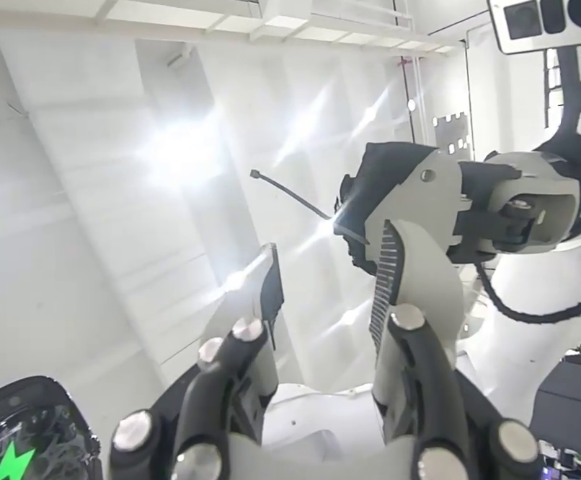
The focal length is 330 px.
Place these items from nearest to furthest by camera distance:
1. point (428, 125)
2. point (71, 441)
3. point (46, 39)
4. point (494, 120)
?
point (71, 441), point (46, 39), point (494, 120), point (428, 125)

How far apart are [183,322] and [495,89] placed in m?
6.823

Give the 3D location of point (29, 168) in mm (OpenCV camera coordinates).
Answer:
(-3058, -842, 4206)

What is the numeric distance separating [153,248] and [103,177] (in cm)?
110.4

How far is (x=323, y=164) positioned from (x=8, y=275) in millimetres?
4685

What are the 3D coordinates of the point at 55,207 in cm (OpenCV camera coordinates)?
(-286.0, -39.3, 432.4)

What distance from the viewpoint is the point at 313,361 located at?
560.1 cm

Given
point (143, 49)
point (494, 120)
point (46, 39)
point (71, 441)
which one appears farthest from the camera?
point (494, 120)

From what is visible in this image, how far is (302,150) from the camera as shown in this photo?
5788mm

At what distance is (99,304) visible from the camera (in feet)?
14.983

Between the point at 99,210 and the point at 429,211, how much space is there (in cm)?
494.8

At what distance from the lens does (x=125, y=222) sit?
4578 mm

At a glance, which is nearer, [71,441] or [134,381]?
[71,441]

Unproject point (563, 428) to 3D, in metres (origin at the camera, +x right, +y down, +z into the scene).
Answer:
(4.089, 2.817, 4.334)

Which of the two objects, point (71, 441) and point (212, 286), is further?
point (212, 286)

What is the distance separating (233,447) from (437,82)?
7724 mm

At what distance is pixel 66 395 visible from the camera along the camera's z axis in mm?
533

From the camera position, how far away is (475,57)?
5745 millimetres

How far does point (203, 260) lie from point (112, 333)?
153.8cm

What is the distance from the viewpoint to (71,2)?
379.8cm

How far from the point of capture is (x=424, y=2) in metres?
6.065

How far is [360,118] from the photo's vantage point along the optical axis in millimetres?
6289

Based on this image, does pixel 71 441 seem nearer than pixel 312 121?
Yes
